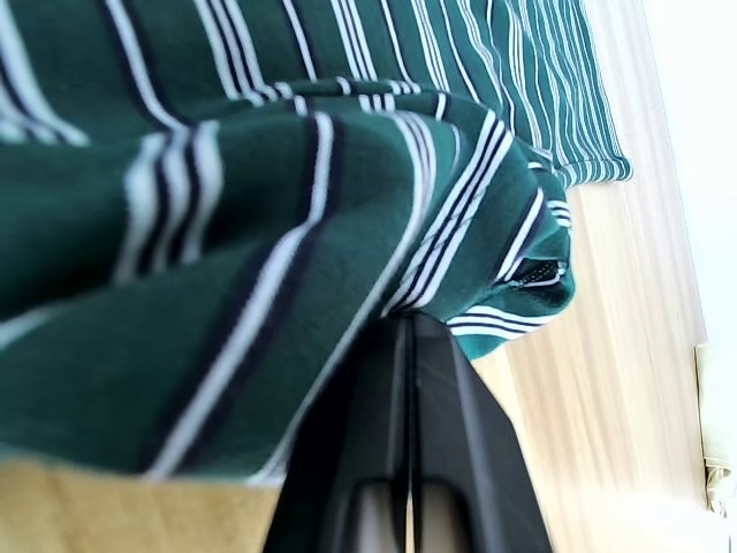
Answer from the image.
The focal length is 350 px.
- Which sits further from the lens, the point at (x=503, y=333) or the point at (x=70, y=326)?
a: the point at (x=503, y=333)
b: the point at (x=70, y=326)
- a
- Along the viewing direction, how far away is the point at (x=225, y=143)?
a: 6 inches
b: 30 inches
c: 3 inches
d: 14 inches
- c
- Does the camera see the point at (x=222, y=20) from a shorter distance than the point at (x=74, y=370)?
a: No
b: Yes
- a
